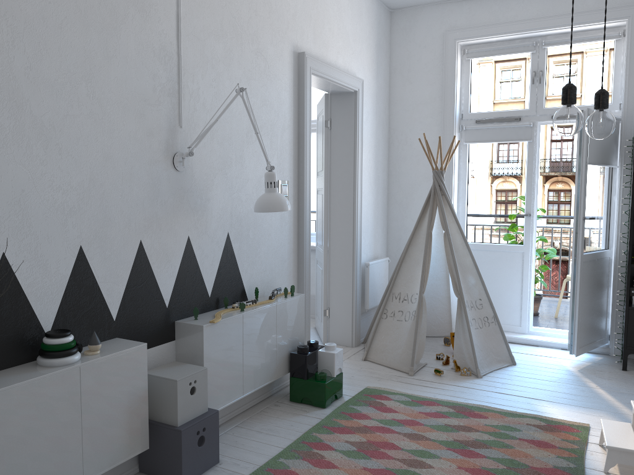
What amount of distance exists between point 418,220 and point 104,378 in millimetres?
2737

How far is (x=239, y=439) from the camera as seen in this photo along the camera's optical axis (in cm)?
279

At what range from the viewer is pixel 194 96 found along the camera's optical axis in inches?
107

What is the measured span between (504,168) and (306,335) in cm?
233

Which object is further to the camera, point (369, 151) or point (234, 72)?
point (369, 151)

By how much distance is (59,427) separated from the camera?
1927 millimetres

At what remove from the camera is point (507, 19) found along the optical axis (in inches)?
178

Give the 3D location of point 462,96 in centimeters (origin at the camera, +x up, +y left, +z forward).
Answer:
(129, -129, 485)

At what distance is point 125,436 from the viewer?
86.5 inches

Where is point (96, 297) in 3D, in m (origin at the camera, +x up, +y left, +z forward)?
(-0.23, 0.90, 2.26)

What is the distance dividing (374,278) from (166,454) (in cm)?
265

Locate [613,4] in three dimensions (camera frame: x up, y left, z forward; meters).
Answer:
(1.80, -2.25, 4.15)

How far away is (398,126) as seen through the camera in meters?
5.02

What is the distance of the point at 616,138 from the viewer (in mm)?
4236

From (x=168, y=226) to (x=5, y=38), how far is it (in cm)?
102

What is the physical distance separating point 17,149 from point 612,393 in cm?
356

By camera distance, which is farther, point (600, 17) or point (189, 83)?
point (600, 17)

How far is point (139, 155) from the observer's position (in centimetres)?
242

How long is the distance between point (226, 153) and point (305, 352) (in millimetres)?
1253

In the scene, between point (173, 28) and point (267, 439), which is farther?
point (267, 439)

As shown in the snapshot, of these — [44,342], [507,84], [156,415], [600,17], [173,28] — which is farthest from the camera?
[507,84]

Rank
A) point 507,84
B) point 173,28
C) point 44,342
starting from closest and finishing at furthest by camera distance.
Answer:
point 44,342 → point 173,28 → point 507,84

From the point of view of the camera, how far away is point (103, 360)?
2.08m
